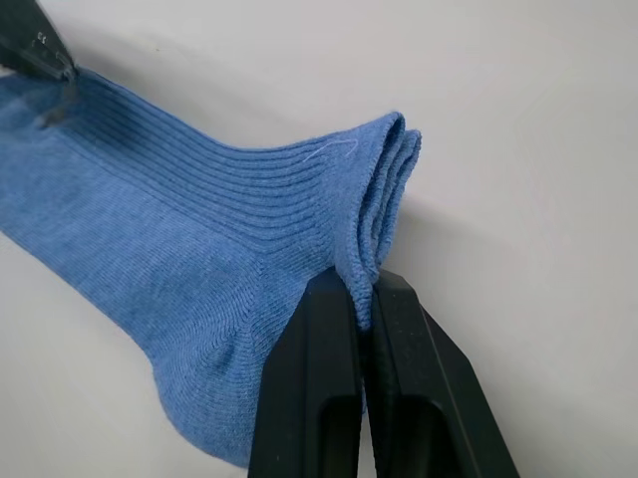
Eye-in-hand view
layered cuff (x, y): (384, 190)
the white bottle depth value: Not in view
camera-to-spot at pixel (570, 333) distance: 11.3cm
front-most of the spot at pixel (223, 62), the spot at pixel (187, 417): The spot at pixel (187, 417)
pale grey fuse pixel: Not in frame
